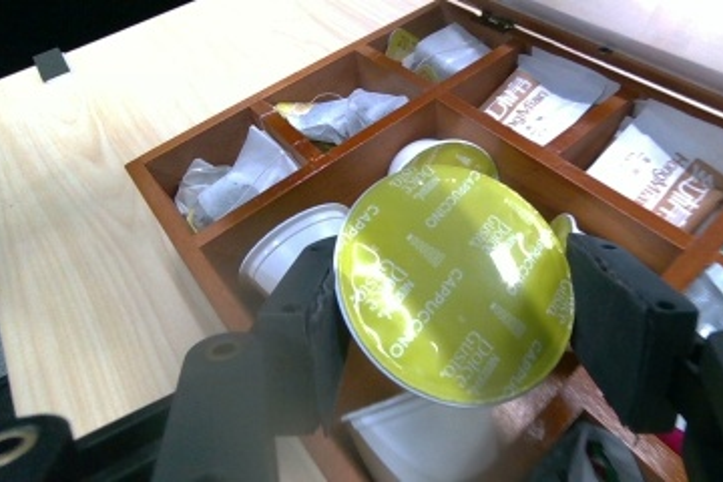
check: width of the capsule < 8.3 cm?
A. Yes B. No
A. Yes
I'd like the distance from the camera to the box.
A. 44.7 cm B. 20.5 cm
B. 20.5 cm
